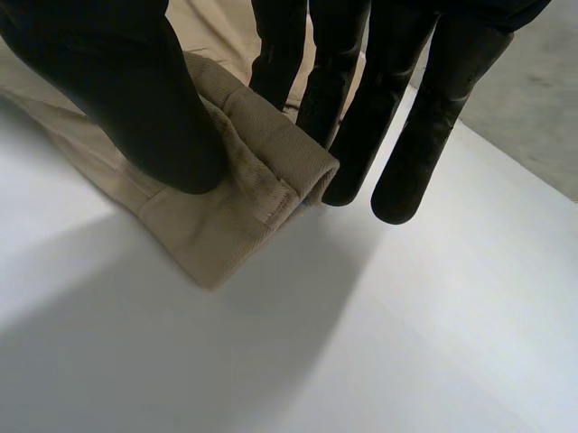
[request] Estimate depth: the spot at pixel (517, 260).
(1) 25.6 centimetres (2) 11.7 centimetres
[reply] 1
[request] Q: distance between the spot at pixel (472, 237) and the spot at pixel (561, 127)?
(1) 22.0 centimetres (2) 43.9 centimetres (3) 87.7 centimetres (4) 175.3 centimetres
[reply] 2
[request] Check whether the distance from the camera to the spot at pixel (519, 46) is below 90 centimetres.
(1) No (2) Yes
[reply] 2
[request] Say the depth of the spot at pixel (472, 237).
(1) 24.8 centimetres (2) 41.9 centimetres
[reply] 1
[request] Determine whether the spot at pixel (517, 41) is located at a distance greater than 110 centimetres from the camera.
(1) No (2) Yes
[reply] 1
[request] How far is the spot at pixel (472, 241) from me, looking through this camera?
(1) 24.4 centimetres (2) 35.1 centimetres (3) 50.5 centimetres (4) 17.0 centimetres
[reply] 1
